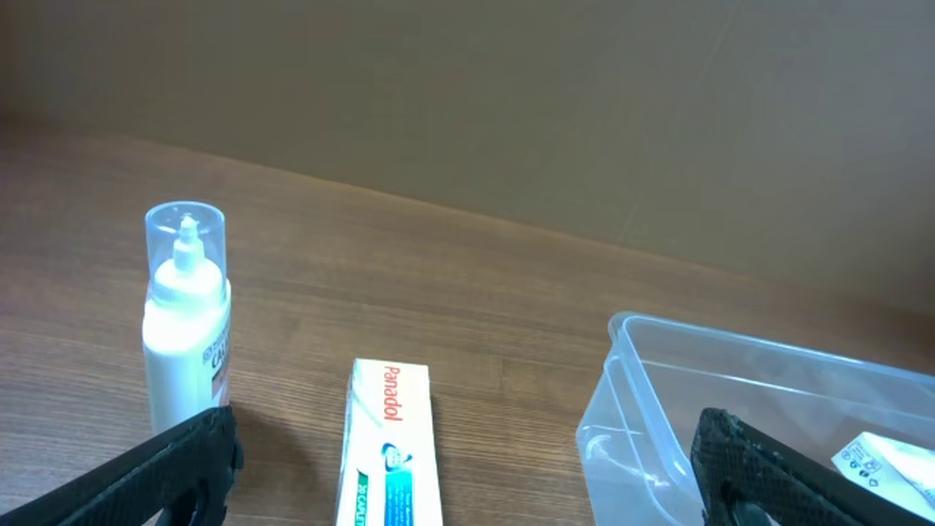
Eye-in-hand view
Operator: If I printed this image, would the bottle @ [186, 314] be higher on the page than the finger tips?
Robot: yes
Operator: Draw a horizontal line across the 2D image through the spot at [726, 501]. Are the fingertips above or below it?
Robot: above
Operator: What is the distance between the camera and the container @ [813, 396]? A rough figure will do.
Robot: around 329 mm
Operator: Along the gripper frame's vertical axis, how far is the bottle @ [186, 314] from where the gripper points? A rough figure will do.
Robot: 34 mm down
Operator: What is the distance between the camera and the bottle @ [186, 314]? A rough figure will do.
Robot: around 198 mm
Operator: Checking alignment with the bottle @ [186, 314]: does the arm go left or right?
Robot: left
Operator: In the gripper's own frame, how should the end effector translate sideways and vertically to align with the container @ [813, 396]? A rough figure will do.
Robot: 241 mm right / 156 mm down
